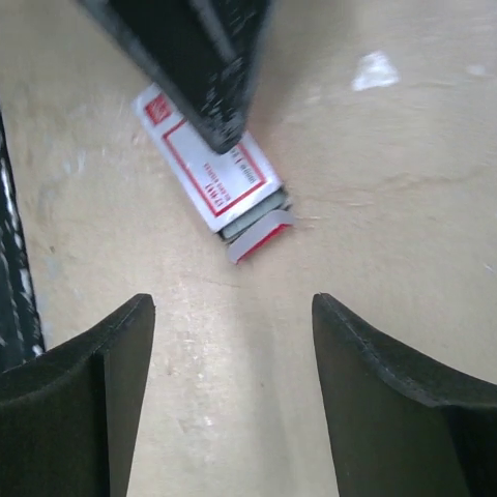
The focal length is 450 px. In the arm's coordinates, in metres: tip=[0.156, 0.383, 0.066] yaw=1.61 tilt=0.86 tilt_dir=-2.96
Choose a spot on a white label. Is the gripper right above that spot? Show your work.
White label: pixel (230, 180)
Spot straight below the gripper: (255, 282)
Error right in the image: about -0.008 m
Error up in the image: about 0.045 m
Image right, in the arm's axes = (cos(yaw), sin(yaw)) = (cos(1.61), sin(1.61)) = (-0.039, 0.999)
Image up, in the arm's axes = (-sin(yaw), cos(yaw)) = (-0.999, -0.039)
Move = error right * image right + error up * image up = -0.008 * (-0.039, 0.999) + 0.045 * (-0.999, -0.039) = (-0.045, -0.010) m
Goal = tip + move = (0.156, 0.383) + (-0.045, -0.010) = (0.111, 0.373) m
Distance to move = sqrt((-0.045)^2 + (-0.010)^2) = 0.046 m
Lined up (within 0.02 m)? 0.046 >= 0.02, so no
